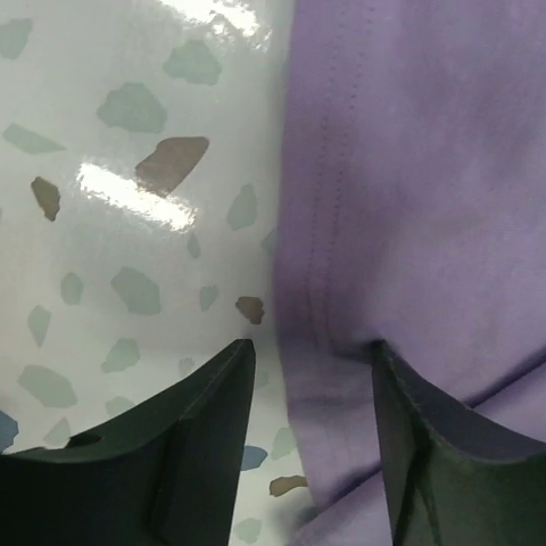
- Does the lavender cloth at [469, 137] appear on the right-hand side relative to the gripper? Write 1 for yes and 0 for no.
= 1
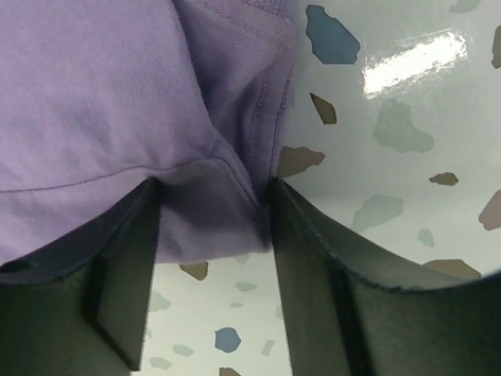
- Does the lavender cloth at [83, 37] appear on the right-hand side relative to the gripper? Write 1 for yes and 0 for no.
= 0
